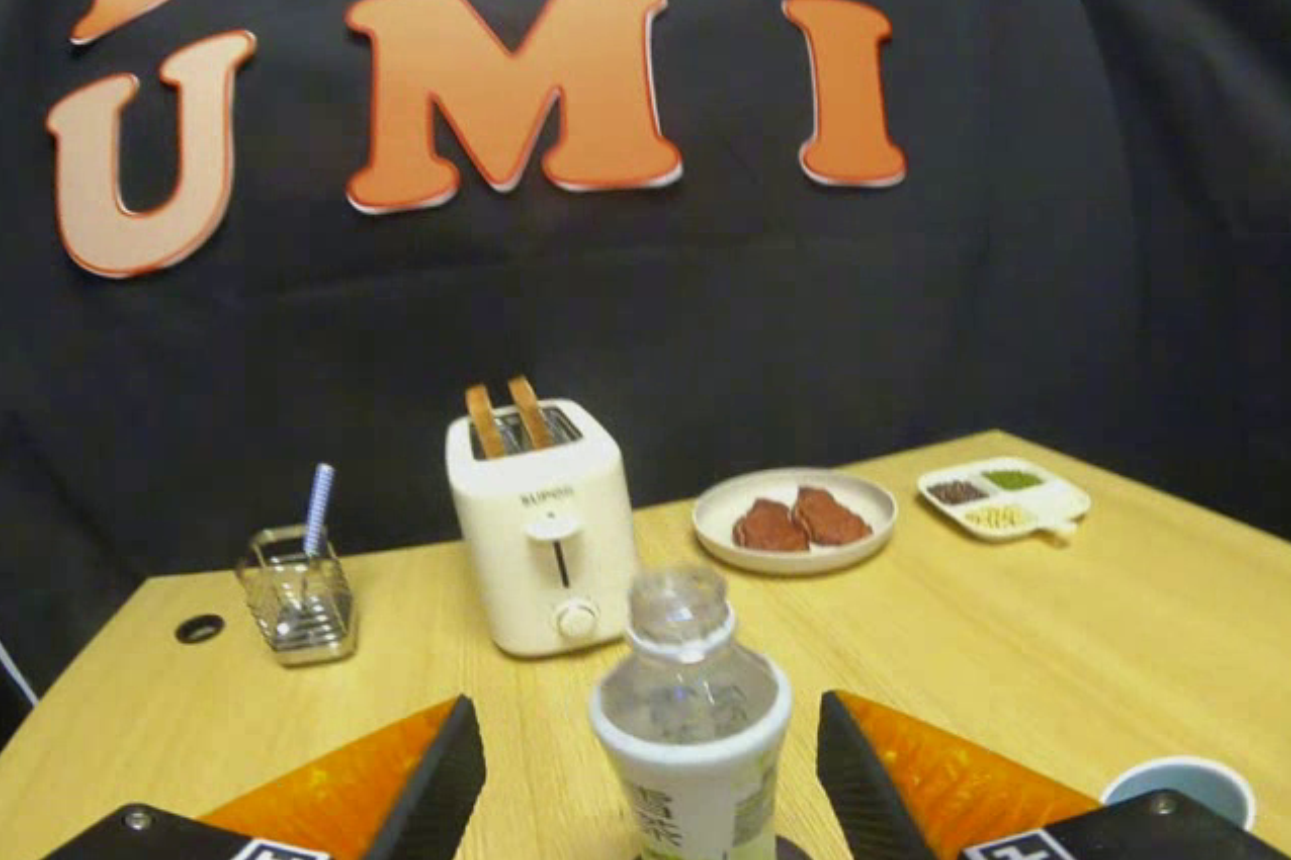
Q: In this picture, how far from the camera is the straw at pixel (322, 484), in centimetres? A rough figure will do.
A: About 53 centimetres
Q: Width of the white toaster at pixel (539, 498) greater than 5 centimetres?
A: Yes
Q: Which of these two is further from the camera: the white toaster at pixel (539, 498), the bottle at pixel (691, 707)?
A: The white toaster
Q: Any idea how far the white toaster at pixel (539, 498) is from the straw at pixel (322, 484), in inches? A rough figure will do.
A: About 9 inches
